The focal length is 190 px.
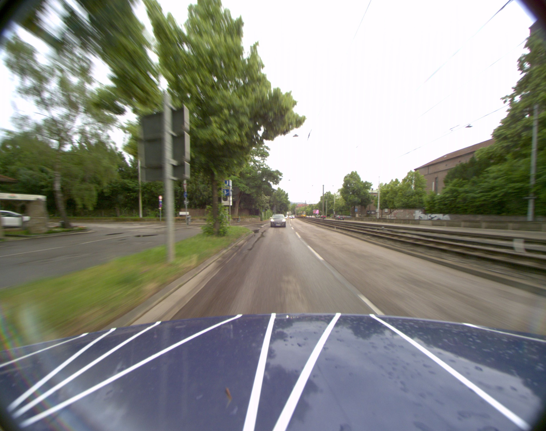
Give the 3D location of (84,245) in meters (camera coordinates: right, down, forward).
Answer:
(-10.06, 1.48, 10.16)

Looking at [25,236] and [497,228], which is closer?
[25,236]

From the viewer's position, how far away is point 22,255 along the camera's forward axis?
26.2ft

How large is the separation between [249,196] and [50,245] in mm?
29622

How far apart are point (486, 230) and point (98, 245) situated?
30.6 metres

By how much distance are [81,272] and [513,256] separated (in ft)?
45.9

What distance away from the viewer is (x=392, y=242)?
946 centimetres

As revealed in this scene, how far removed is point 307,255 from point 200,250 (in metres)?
4.36

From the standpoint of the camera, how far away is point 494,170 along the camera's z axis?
65.7ft

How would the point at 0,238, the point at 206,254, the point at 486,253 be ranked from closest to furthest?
the point at 206,254, the point at 486,253, the point at 0,238

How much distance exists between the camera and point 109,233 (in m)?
15.4

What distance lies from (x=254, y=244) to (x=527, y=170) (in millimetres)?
24484

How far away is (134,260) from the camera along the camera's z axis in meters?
5.96

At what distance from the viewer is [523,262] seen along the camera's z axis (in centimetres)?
618

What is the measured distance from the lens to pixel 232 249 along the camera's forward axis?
848 centimetres

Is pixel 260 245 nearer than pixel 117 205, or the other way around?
pixel 260 245

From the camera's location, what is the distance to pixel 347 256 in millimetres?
7818

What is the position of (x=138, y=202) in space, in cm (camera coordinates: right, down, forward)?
(-2274, -253, 3203)

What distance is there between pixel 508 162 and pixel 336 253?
27279 millimetres

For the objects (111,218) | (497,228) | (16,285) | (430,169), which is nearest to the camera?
(16,285)

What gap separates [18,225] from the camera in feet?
51.8

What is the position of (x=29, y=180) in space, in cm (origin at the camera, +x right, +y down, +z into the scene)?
(-3244, -487, 2540)

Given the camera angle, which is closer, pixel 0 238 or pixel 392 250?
pixel 392 250
